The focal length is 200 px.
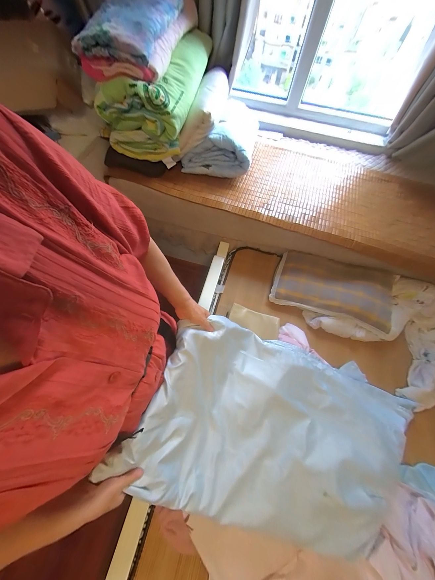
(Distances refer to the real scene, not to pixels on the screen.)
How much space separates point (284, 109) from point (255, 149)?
1.025 ft

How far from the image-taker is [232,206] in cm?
88.2

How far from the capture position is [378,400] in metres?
0.756

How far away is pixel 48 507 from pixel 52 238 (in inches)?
18.26

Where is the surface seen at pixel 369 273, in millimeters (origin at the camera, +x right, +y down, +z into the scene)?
(712, -77, 927)

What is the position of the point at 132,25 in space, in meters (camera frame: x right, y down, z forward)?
(-0.274, -0.858, 0.644)

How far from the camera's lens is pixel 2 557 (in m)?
0.279

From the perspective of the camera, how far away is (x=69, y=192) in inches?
8.29

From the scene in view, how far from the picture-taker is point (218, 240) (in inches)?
41.54

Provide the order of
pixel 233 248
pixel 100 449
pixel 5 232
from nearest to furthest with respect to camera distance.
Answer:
1. pixel 5 232
2. pixel 100 449
3. pixel 233 248

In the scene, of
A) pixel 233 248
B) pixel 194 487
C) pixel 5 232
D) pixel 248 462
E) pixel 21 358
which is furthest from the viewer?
pixel 233 248

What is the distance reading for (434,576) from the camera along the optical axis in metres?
0.538

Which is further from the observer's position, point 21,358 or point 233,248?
point 233,248

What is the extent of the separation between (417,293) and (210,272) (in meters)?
0.957

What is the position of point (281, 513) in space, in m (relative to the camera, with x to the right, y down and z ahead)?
(0.174, 0.609, 0.541)

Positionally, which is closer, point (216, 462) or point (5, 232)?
point (5, 232)

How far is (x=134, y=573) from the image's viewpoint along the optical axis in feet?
1.865

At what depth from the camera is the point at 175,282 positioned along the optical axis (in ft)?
1.597

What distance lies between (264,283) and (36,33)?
4.406 ft

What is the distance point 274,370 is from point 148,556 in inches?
25.79

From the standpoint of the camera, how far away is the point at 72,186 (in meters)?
0.207

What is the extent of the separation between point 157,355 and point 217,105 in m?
1.370
